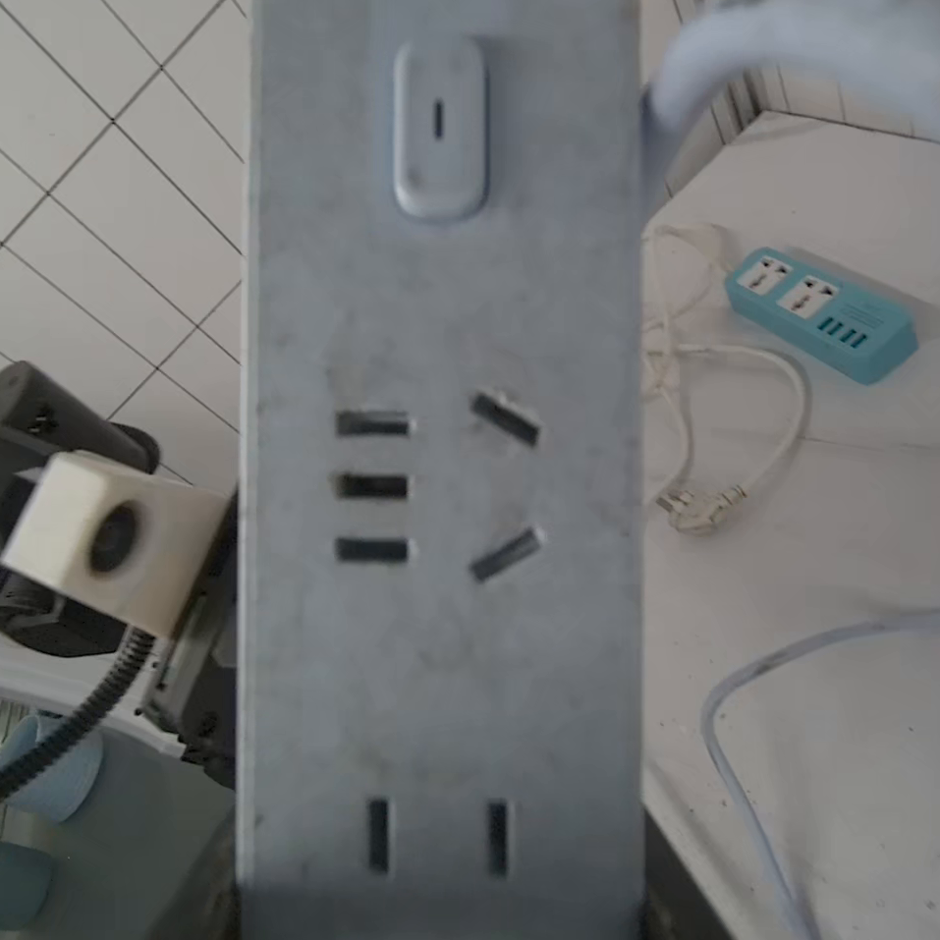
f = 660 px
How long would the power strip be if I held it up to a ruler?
approximately 153 mm
